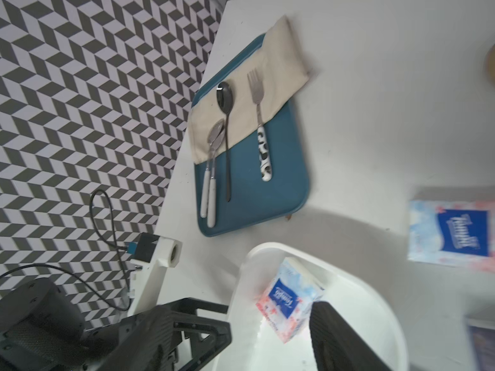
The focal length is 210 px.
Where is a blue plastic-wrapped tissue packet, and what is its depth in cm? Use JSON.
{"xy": [294, 289], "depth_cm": 23.4}
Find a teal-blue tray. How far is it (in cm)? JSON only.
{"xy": [261, 200], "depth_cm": 31.7}
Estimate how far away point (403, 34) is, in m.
0.24
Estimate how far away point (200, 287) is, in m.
0.37
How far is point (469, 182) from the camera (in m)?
0.18
